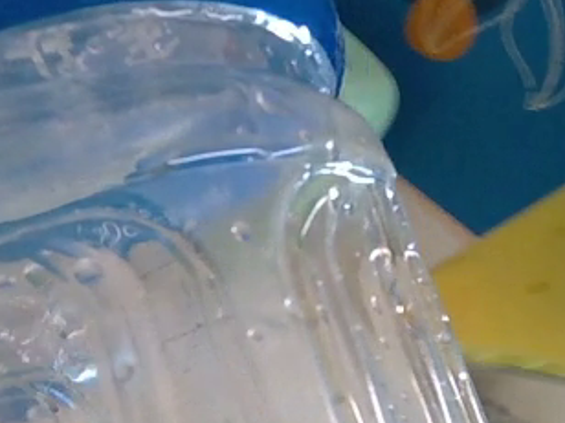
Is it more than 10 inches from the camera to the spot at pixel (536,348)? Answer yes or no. no
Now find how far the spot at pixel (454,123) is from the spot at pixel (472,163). approximately 1.6 inches
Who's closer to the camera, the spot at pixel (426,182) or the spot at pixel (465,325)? the spot at pixel (465,325)
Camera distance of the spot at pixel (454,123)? approximately 26.4 inches
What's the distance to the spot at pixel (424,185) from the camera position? approximately 27.5 inches
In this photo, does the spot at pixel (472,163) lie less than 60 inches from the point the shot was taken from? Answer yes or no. yes
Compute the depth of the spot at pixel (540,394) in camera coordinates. approximately 28.1 inches
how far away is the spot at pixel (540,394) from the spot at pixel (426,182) approximately 9.5 inches
